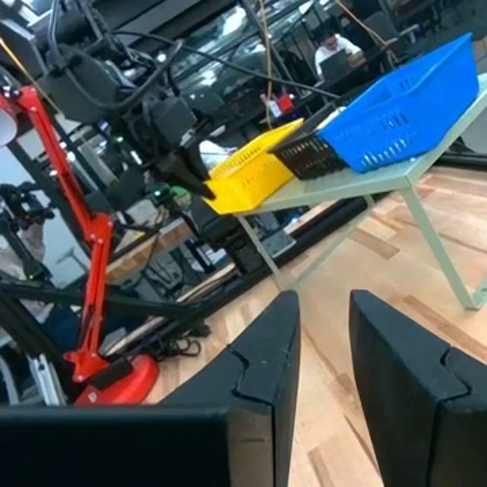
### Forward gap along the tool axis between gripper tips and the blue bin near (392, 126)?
roughly 30.0 cm

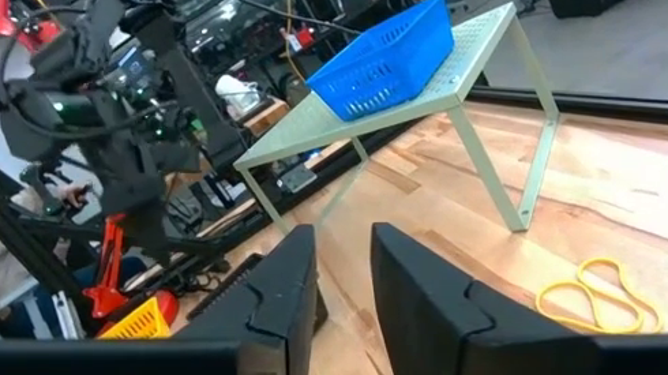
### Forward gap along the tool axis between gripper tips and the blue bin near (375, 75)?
roughly 31.9 cm

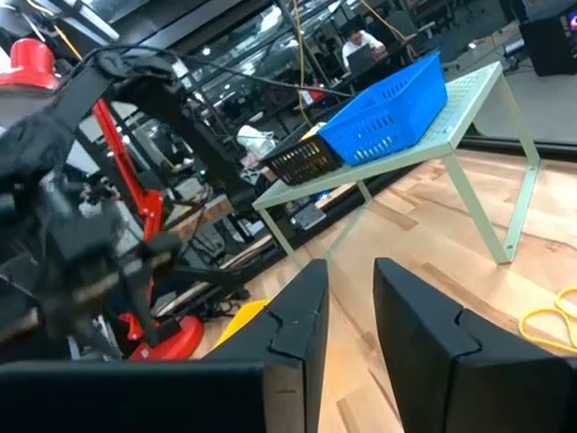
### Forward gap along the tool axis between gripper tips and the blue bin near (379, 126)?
roughly 31.9 cm

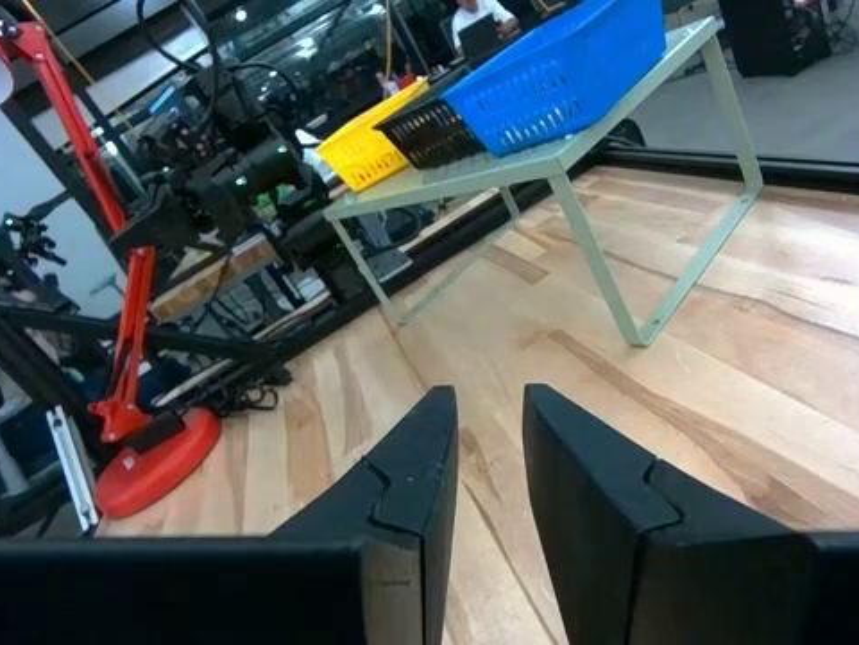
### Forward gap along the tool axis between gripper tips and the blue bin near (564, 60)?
roughly 33.1 cm

